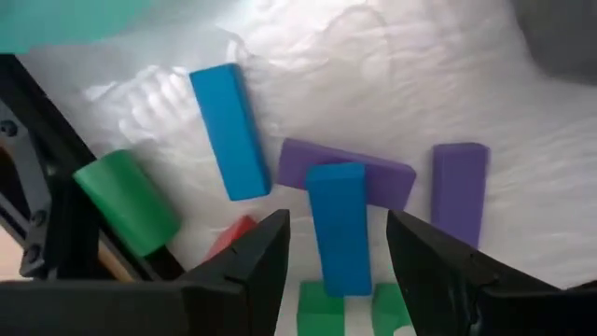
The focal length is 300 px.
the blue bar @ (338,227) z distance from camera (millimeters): 165
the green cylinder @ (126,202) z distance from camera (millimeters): 175
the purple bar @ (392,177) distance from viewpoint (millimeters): 169
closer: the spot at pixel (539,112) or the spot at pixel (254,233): spot at pixel (254,233)
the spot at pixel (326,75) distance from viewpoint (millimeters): 167
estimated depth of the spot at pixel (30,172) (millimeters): 166
